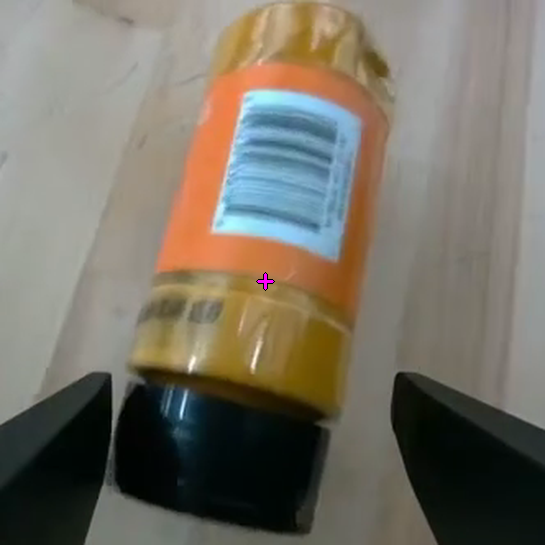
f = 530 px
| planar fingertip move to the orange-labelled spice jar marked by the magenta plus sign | right by 0.0 cm, then up by 2.5 cm |
